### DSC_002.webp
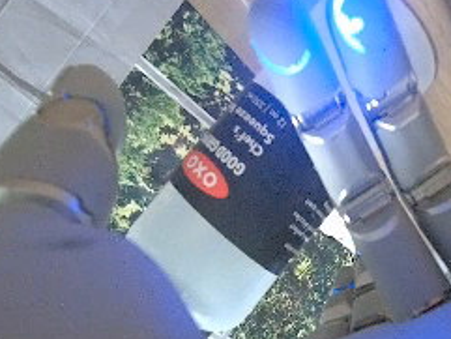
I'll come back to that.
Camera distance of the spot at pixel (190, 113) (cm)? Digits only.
50.4

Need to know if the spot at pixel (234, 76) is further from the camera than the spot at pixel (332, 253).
nope

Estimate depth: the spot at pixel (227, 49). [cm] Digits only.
50.4

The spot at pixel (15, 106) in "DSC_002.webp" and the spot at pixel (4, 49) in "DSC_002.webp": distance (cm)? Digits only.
4.4

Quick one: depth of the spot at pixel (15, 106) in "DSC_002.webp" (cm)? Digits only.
47.2

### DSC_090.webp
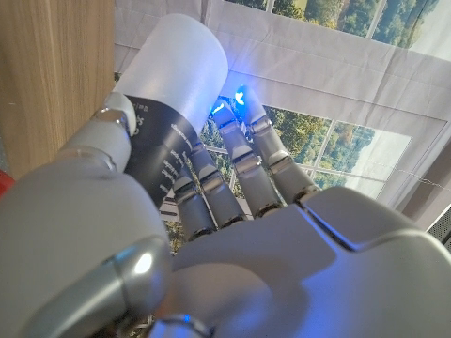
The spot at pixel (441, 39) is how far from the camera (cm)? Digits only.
39.7

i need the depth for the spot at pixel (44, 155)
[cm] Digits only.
28.1

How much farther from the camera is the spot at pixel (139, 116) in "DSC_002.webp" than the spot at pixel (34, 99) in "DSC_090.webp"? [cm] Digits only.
24.1

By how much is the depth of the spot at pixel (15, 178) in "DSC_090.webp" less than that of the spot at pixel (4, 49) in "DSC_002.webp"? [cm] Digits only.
21.9

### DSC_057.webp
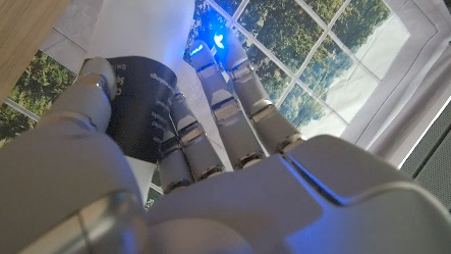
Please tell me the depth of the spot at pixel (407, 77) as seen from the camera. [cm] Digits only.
63.4

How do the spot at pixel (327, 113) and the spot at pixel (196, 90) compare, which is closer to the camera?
spot at pixel (196, 90)

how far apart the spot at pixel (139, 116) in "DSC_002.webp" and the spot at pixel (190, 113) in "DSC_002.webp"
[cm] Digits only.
5.0

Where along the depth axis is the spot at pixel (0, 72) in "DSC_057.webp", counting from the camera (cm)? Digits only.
34.7

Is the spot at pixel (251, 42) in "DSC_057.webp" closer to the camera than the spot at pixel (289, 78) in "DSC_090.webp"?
nope

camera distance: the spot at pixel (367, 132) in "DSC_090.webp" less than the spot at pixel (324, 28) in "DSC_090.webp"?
nope

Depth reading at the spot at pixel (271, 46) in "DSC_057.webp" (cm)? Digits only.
52.6

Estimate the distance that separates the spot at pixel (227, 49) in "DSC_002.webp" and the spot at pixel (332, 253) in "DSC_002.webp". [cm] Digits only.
28.5

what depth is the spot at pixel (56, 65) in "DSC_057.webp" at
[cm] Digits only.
42.4

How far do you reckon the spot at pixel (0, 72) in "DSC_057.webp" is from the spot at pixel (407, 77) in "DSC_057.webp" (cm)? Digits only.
89.4

